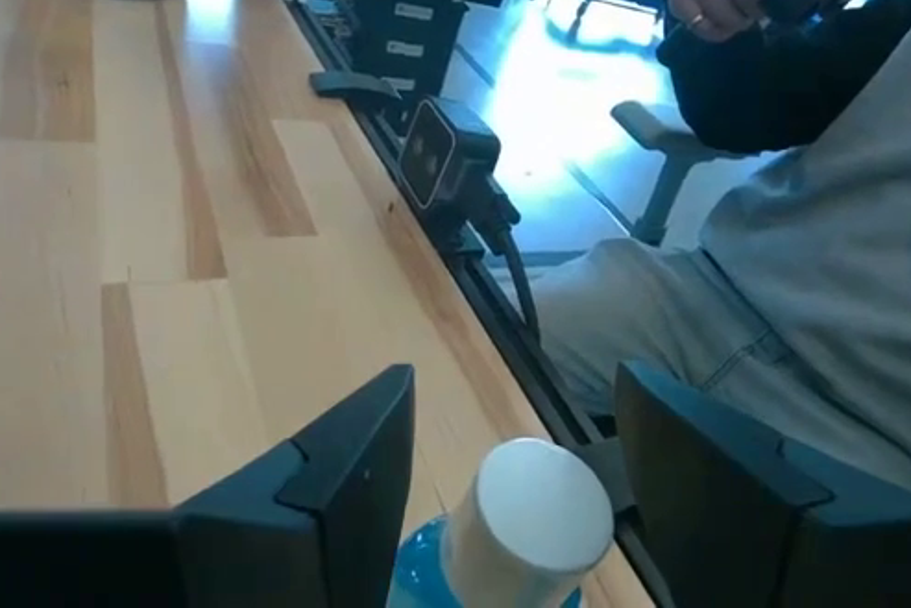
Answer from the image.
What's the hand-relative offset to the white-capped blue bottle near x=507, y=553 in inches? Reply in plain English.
Approximately 0.2in to the left, 0.2in down and 1.3in back.
